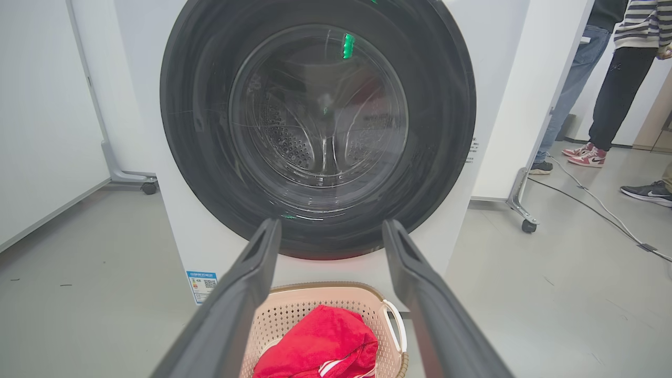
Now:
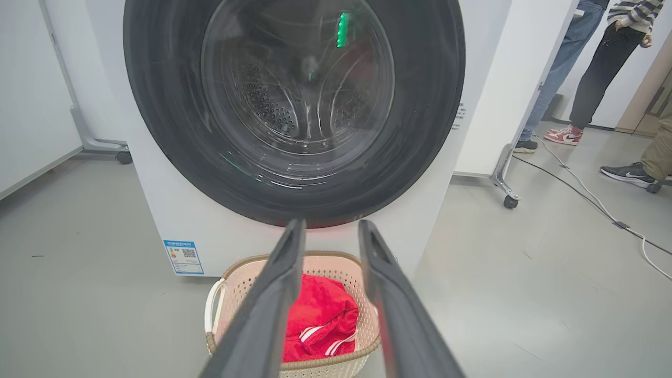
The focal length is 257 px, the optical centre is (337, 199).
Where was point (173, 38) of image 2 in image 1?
[203, 87]
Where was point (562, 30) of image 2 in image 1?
[569, 56]
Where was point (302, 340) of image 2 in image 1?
[321, 374]
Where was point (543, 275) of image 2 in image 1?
[569, 304]
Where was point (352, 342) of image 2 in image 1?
[371, 376]
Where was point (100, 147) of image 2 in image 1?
[126, 179]
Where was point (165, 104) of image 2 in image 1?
[194, 146]
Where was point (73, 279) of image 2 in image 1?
[99, 308]
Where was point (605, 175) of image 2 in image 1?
[626, 194]
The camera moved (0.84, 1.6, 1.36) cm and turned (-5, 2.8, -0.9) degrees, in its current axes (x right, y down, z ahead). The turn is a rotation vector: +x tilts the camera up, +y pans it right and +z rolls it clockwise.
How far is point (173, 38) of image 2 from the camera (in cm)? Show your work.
In image 1: (203, 87)
Lens distortion: too large to triangulate
Depth by eye: about 32.8 cm
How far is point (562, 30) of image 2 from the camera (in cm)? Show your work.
In image 1: (569, 56)
Lens distortion: too large to triangulate
Depth by eye: about 73.7 cm
